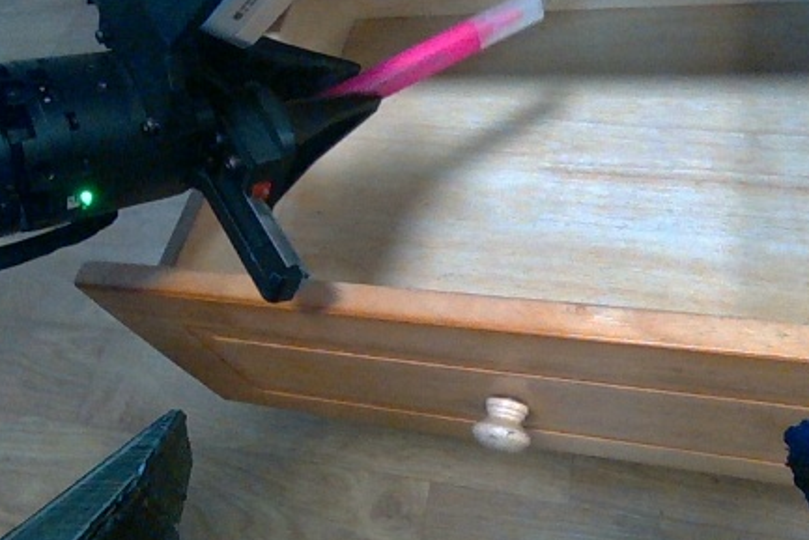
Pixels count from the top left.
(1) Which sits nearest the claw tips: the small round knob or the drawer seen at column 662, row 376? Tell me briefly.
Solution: Looks like the drawer.
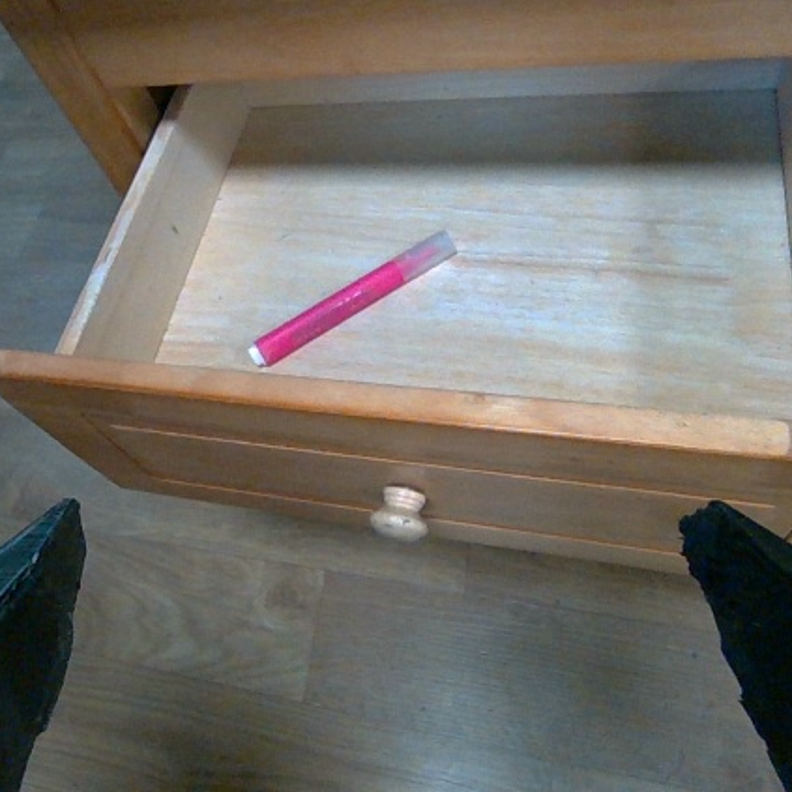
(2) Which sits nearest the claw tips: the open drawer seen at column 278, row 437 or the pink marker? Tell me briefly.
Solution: Looks like the open drawer.
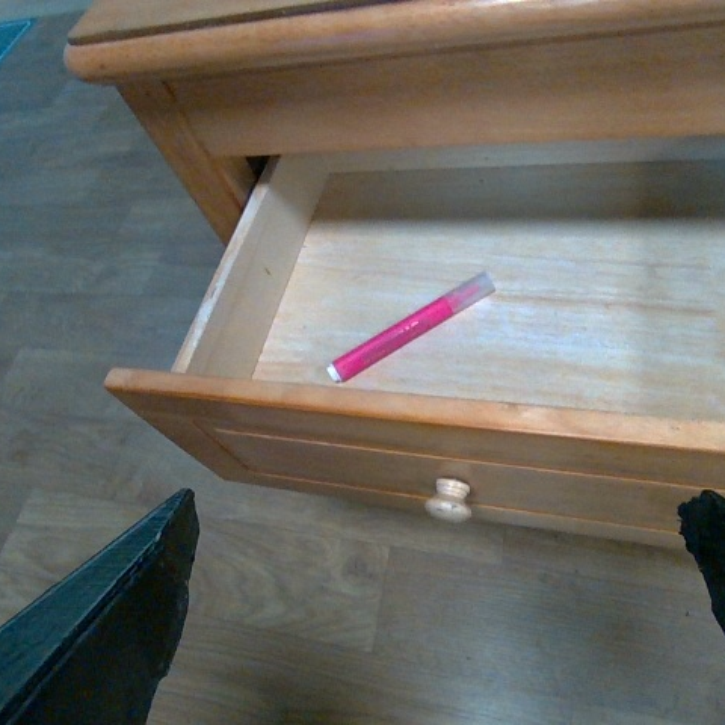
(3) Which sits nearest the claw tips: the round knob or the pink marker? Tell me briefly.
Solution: Looks like the round knob.
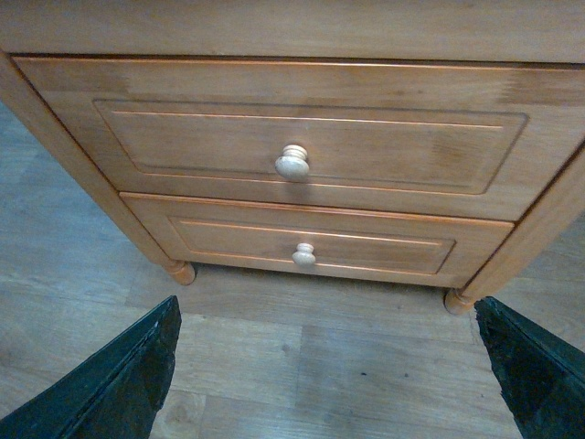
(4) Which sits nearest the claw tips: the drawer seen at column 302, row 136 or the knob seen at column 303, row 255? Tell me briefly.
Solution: Looks like the drawer.
